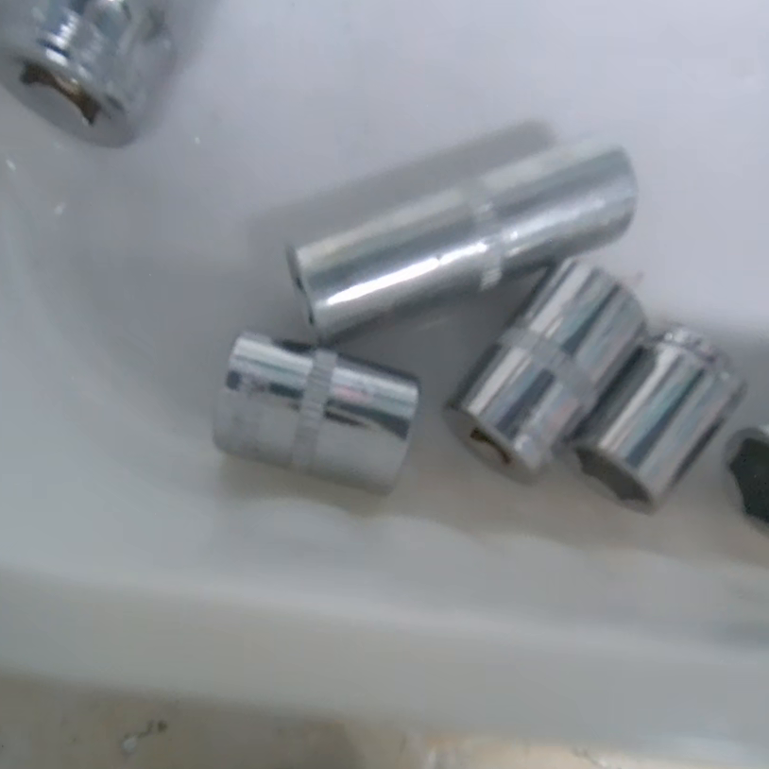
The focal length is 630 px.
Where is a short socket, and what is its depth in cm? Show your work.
Position in the image: (317, 413)
Edges: (222, 387), (409, 435)
Span in pixels = sqrt((409 - 222)**2 + (435 - 387)**2) = 193 px
True span ~ 2.6 cm
Depth = focal length * true span / span in pixels = 630 * 2.6 / 193 = 8.5 cm
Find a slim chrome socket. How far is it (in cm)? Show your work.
Position in the image: (538, 212)
Edges: (303, 300), (633, 175)
Span in pixels = sqrt((633 - 303)**2 + (300 - 175)**2) = 353 px
True span ~ 4.9 cm
Depth = focal length * true span / span in pixels = 630 * 4.9 / 353 = 8.7 cm
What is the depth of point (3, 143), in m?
0.093
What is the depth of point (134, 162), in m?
0.094
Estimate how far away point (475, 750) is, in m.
0.100
